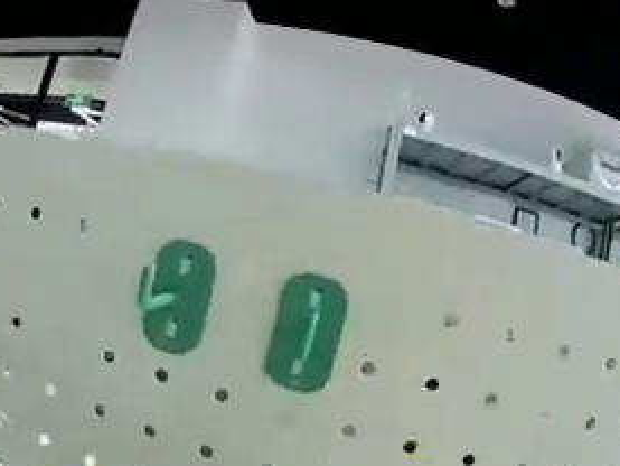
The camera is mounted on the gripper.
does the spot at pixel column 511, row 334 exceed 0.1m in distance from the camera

Yes.

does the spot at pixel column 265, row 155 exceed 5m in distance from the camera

No.

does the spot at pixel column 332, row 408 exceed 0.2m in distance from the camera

No.

